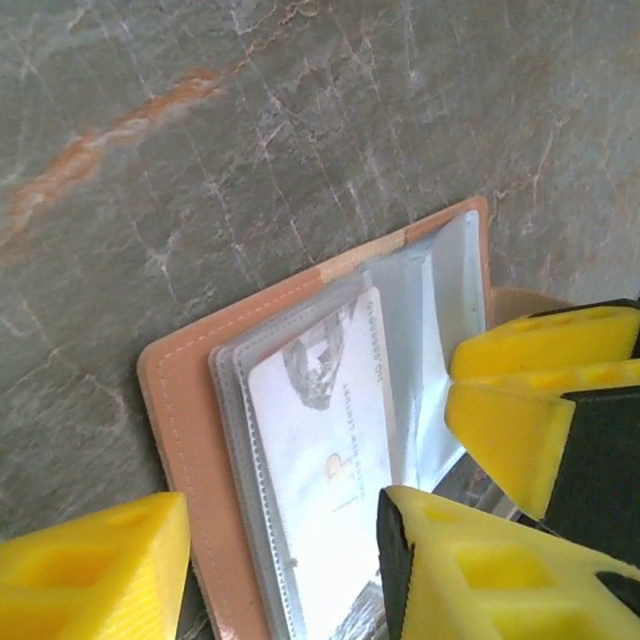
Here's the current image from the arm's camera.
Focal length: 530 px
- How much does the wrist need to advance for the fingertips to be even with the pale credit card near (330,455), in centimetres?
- 4.1 cm from the fingertips.
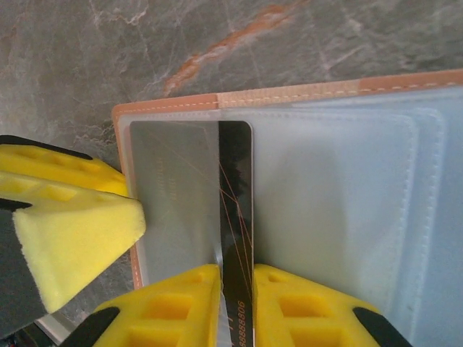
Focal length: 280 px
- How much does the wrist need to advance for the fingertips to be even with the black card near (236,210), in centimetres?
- 0.8 cm from the fingertips.
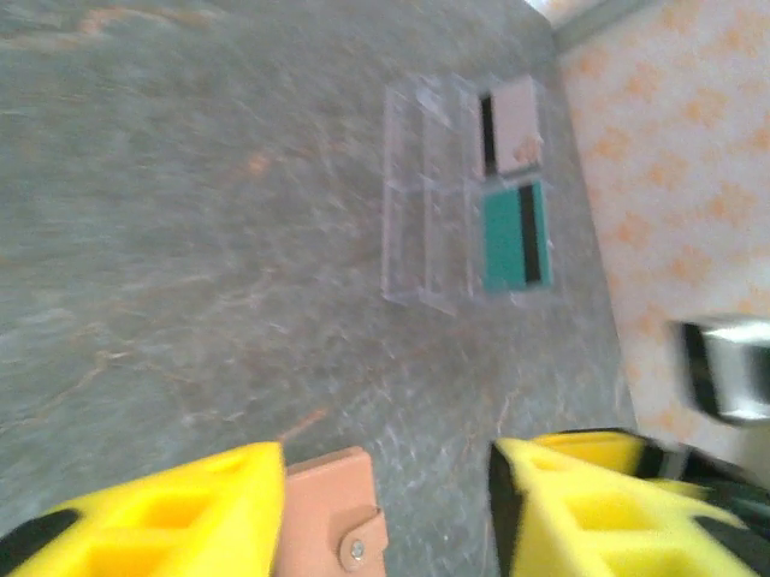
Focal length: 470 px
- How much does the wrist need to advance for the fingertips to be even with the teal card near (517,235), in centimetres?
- 29.4 cm from the fingertips.
